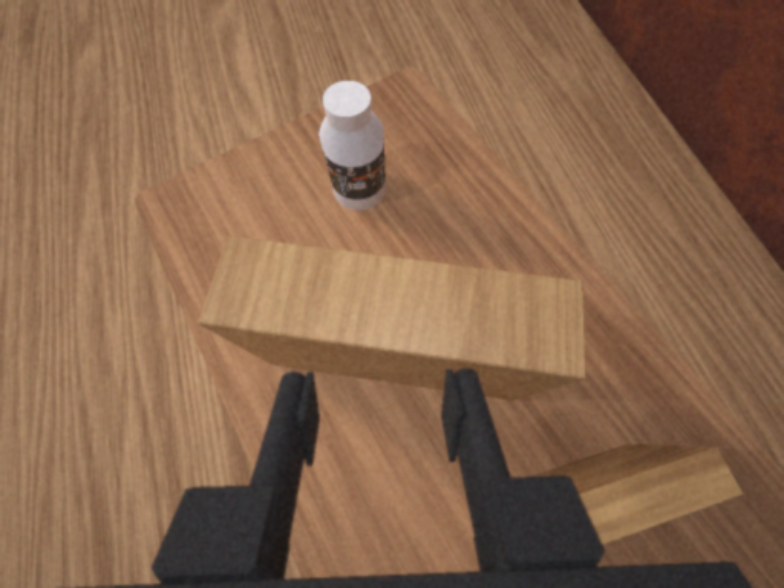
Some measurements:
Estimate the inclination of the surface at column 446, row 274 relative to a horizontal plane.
0°

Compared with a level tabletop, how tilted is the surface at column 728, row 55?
90°

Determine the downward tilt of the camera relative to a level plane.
69°

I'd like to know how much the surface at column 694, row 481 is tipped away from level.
0°

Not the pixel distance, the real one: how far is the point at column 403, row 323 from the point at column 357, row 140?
14.3 cm

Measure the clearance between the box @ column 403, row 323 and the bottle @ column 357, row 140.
9.1 cm

